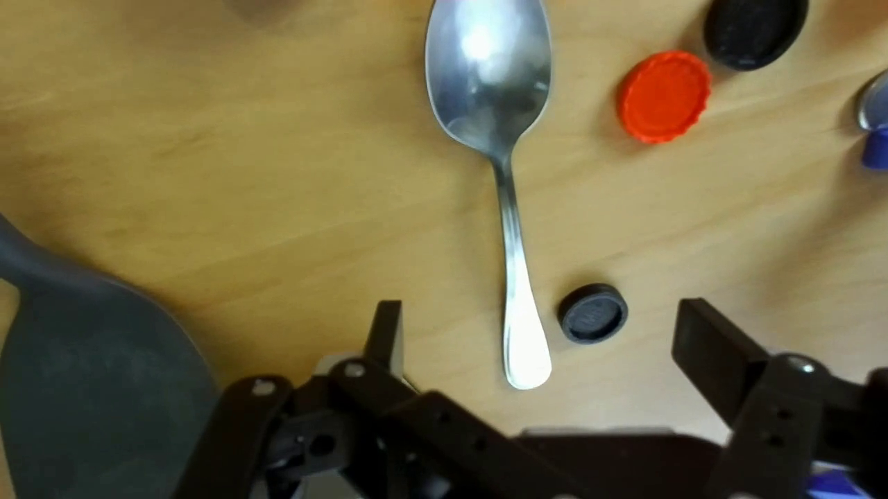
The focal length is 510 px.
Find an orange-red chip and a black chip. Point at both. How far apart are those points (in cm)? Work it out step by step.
Orange-red chip: pixel (664, 98), depth ≈ 18.2 cm
Black chip: pixel (594, 314), depth ≈ 23.4 cm
Difference across the image ≈ 8.4 cm
Depth difference = 23.4 - 18.2 = 5.2 cm
Distance = √(difference across the image² + depth difference²) = √(8.4² + 5.2²) = 9.9 cm
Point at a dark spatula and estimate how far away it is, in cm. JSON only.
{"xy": [103, 387], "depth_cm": 20.3}
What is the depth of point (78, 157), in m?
0.171
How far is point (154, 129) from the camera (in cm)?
16.9
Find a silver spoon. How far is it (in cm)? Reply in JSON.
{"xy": [489, 83], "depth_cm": 17.2}
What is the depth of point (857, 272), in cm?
24.7
